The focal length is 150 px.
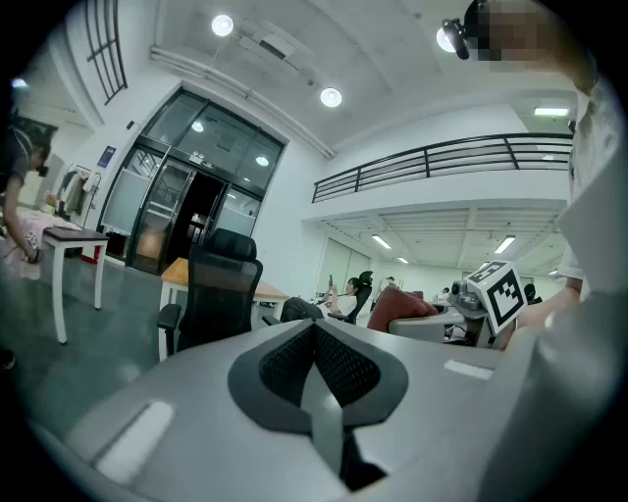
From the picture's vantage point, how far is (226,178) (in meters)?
2.96

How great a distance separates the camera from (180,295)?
6.200ft

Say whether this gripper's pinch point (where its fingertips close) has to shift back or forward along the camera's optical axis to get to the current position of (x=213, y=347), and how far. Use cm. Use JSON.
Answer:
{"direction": "back", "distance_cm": 5.1}

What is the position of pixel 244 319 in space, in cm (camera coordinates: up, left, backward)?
(-48.4, 46.8, -90.7)

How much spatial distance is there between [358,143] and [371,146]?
0.60 meters

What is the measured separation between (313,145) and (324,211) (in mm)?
2321

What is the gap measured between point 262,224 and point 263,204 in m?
0.51

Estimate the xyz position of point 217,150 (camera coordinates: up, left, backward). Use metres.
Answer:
(2.357, 2.308, -2.827)

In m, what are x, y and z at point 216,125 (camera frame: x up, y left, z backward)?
(3.106, 2.438, -2.689)

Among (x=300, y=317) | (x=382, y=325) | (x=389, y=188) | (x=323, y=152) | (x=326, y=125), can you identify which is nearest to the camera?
(x=382, y=325)

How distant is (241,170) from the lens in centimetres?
328.4

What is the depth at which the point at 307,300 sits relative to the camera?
14.072ft

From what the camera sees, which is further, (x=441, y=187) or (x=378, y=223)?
(x=378, y=223)

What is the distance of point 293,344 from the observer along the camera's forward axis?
85 mm

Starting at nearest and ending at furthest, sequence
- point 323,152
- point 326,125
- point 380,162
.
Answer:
point 380,162
point 326,125
point 323,152

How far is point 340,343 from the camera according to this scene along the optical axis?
0.07 meters

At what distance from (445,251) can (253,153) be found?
6.30 m

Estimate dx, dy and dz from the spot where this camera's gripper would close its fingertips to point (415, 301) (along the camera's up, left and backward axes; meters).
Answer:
(-0.023, -0.139, -0.073)

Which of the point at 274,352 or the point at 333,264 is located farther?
the point at 333,264

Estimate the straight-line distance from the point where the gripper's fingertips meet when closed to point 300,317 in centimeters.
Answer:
159.5

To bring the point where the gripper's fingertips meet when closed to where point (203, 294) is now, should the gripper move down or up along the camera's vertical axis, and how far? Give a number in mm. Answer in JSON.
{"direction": "down", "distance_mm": 225}

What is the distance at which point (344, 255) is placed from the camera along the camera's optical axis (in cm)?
553.7

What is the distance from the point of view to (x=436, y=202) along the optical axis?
5.782ft

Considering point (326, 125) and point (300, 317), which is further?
point (326, 125)

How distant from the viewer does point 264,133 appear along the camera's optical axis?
3518 mm

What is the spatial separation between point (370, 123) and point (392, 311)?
4477 millimetres

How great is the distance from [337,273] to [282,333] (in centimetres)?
529.3
